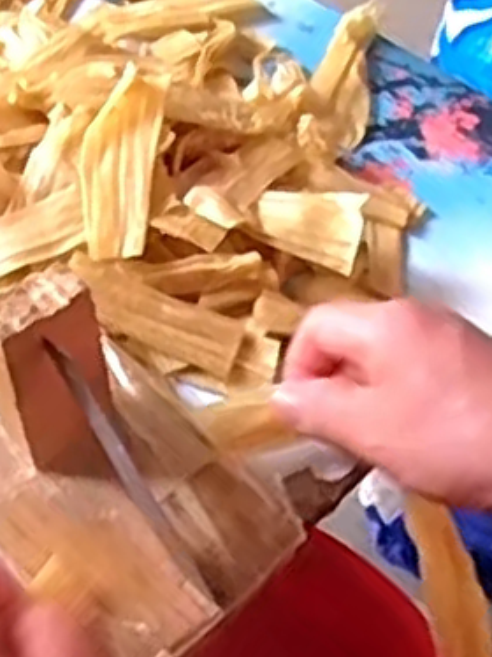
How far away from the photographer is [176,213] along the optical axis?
0.465 metres

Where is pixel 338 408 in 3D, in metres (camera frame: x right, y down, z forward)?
(0.033, 0.028, 0.405)

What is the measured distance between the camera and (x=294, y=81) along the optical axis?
55.6cm

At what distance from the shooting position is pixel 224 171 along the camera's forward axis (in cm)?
49.3

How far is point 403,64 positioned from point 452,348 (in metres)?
0.265

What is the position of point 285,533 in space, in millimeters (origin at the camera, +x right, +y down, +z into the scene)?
(14, 72, 407)

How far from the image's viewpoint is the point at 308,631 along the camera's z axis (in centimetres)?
80.1

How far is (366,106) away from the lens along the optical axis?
56.2 centimetres

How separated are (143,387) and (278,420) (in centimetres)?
5.4

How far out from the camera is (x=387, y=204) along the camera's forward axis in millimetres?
518

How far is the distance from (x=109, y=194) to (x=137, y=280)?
0.039 m

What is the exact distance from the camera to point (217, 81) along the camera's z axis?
1.850 ft

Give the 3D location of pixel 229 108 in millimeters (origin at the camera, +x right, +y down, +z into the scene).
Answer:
(-8, -105, 514)

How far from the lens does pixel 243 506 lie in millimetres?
407

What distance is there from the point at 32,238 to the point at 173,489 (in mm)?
125

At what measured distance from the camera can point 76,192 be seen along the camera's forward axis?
0.465 metres

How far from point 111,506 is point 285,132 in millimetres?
217
